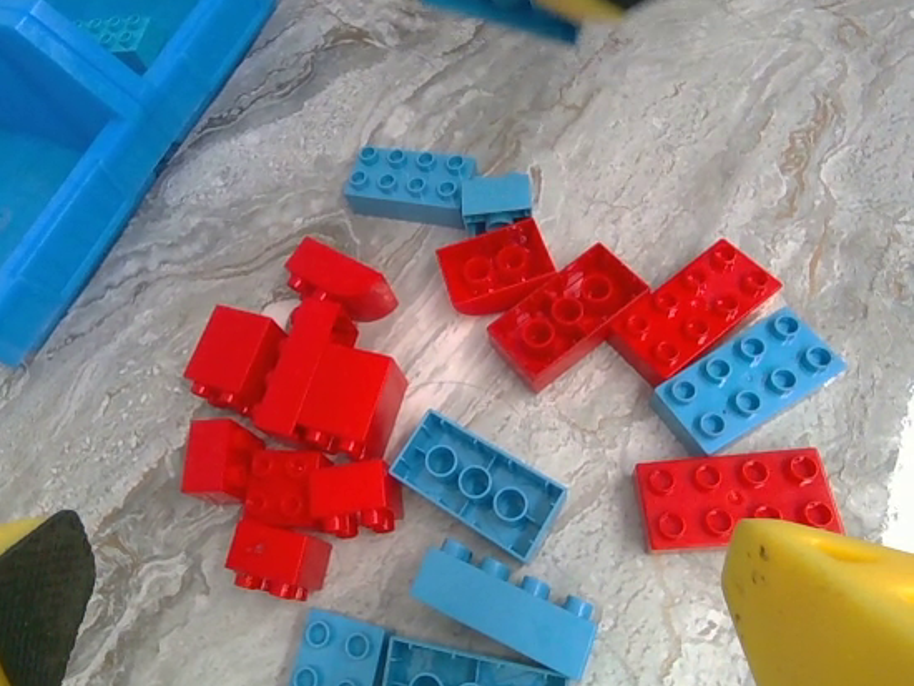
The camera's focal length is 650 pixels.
Which border of the frame, left or right, lies nearest the blue bin at pixel 40,53? left
Relative to the glossy red brick at pixel 693,500, is steering to the left a move toward or away from it? away from
